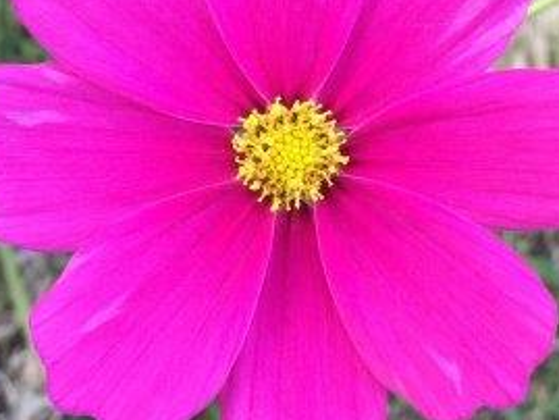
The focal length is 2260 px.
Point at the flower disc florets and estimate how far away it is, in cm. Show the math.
Position in the image: (289, 152)
Endpoints: (237, 169), (343, 136)
Size in pixels = √((343 − 237)² + (169 − 136)²) = 111 px
Physical size ≈ 1.3 cm
Distance = focal length × physical size ÷ size in pixels = 2260 × 1.3 ÷ 111 = 26.5 cm
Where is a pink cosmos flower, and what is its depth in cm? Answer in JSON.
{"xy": [281, 159], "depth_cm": 27.2}
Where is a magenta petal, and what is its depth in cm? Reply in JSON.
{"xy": [300, 379], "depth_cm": 26.7}
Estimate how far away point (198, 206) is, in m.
0.272
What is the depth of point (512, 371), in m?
0.260
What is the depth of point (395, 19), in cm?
26.7
